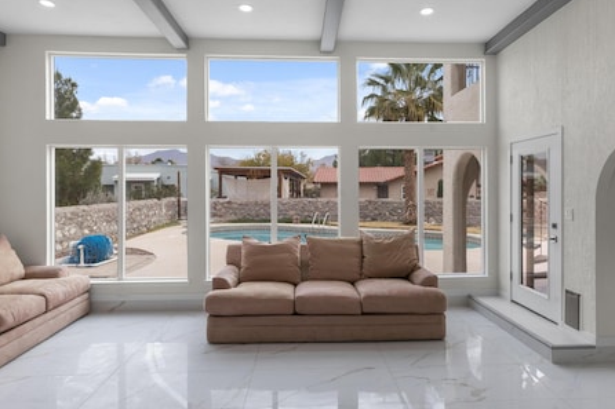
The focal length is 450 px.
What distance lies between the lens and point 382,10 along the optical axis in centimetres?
464

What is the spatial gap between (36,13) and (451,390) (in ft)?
17.7

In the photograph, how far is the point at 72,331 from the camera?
15.6 feet

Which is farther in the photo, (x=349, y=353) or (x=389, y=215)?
(x=389, y=215)

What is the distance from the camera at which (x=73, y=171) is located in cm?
575

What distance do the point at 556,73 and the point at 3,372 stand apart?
5.53m

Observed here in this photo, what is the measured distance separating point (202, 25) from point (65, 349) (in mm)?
3631

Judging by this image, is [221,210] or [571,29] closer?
[571,29]

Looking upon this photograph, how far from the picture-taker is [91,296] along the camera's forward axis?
5.55m

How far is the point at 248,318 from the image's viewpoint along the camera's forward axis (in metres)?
4.29

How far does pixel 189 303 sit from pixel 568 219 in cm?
429

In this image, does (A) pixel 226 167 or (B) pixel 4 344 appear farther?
(A) pixel 226 167

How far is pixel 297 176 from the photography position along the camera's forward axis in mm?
5840

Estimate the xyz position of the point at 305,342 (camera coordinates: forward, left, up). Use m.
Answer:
(4.29, 0.02, -1.30)

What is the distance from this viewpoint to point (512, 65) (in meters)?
5.24

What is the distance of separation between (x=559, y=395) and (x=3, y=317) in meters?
4.30

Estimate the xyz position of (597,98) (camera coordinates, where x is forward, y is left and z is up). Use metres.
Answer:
(3.69, -2.43, 0.89)

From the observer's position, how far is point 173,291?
5.67 metres

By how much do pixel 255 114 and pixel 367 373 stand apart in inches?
137

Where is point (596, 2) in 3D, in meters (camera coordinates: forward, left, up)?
(3.69, -2.43, 1.70)

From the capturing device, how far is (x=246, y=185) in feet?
19.2
